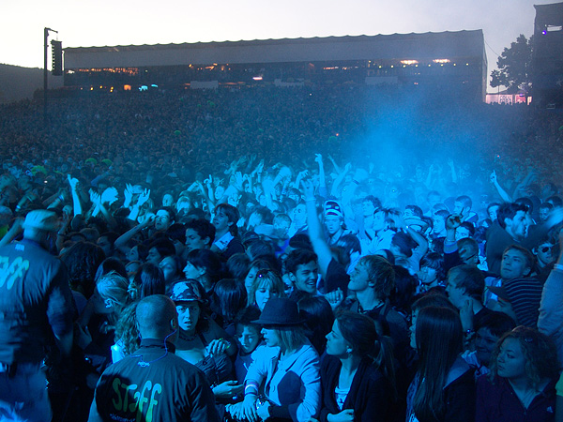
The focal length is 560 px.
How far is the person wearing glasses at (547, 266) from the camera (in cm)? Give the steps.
Edge pixels: (554, 240), (536, 277)
Physical size ≈ 37.4 cm
Apparent size = √((554 - 536)² + (277 - 240)²) = 41 px
Depth = focal length · physical size / apparent size = 560 · 37.4 / 41 = 510.8 cm
